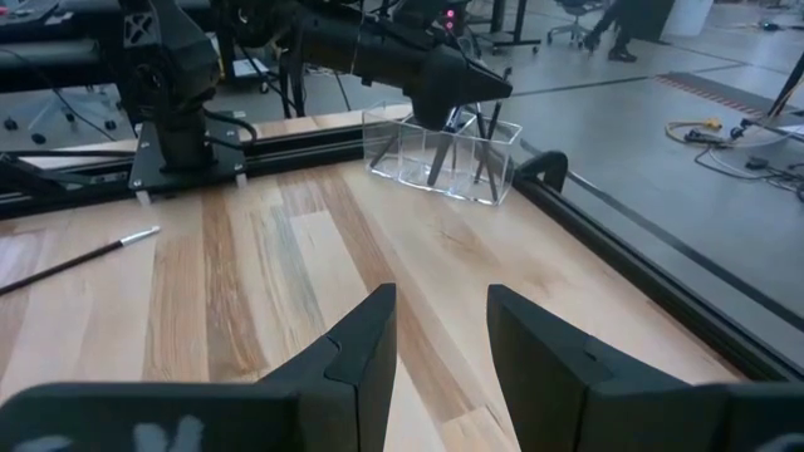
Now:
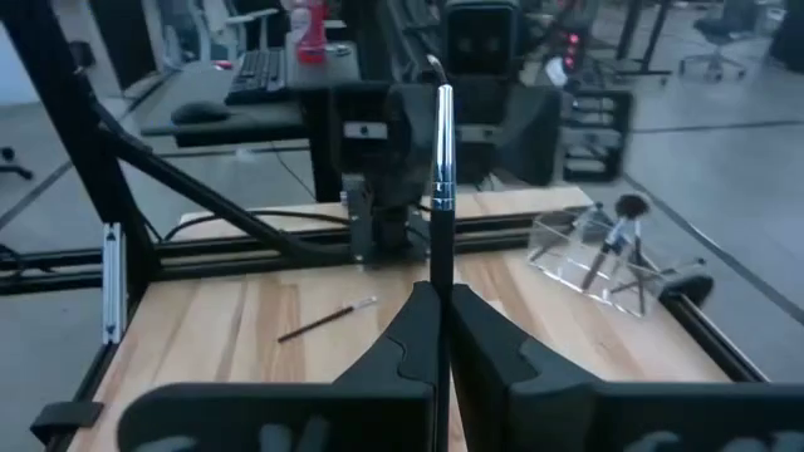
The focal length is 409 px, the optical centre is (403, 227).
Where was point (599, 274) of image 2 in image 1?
[444, 169]
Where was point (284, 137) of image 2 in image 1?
[76, 83]
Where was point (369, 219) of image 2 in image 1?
[156, 138]
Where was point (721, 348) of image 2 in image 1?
[576, 218]
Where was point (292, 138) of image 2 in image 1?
[89, 85]
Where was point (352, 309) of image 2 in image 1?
[120, 245]
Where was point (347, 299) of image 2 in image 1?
[116, 234]
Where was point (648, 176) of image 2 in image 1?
[530, 133]
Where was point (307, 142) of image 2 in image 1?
[114, 90]
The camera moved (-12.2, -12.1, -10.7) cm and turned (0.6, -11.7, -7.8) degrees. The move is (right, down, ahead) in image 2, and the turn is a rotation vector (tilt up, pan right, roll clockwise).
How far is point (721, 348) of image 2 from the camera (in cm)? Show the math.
Same point in image 1: (576, 218)
Lens distortion: small
Without the rotation = (576, 218) rotated by (-0.6, 11.7, 7.8) degrees = (684, 254)
Disparity in y = 254 − 348 = -94 px
Pixels from centre = 254 − 227 = 27 px
Depth = (focal length × move down − pixels from centre × move ahead) ÷ disparity = (409 × (-12.1) − 27 × (-10.7)) ÷ (-94) = (-4948.9 − (-288.9)) ÷ (-94) = -4660 ÷ (-94) = 49.6 cm
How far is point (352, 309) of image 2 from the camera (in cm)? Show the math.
Same point in image 1: (120, 245)
Lens distortion: small
Without the rotation = (120, 245) rotated by (-0.6, 11.7, 7.8) degrees = (229, 218)
Disparity in x = 229 − 352 = -123 px
Pixels from centre = 229 − 403 = -174 px
Depth = (focal length × move right − pixels from centre × move ahead) ÷ disparity = (409 × (-12.2) − (-174) × (-10.7)) ÷ (-123) = (-4989.8 − 1861.8) ÷ (-123) = -6851.6 ÷ (-123) = 55.7 cm
